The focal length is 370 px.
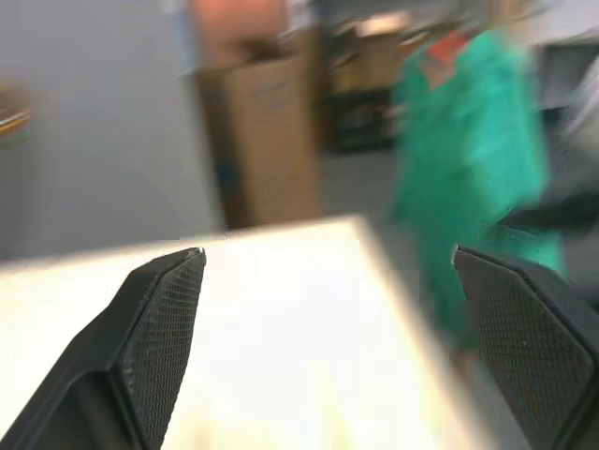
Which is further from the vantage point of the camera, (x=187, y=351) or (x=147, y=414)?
(x=187, y=351)

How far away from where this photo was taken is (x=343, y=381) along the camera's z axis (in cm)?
24.3

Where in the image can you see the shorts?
[472,159]

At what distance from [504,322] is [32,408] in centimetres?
8.9

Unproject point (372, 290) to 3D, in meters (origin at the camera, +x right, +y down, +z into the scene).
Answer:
(0.069, 0.057, 0.332)

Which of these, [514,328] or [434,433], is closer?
[514,328]

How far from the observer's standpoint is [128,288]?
7.3 cm

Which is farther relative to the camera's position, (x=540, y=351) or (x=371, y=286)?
(x=371, y=286)

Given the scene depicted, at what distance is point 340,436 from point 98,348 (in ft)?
0.613

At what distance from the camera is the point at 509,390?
7.8cm

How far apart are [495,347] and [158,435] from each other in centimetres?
7.4

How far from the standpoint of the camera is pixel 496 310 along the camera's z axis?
83 millimetres

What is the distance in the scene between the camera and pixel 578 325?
6.1 cm

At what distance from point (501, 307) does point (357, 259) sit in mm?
308

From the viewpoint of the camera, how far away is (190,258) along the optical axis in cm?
9.5

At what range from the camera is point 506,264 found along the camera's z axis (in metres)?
0.081

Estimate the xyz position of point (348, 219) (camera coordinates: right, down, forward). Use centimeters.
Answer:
(6.9, -1.0, 49.1)

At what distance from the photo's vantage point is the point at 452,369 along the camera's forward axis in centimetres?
24.2
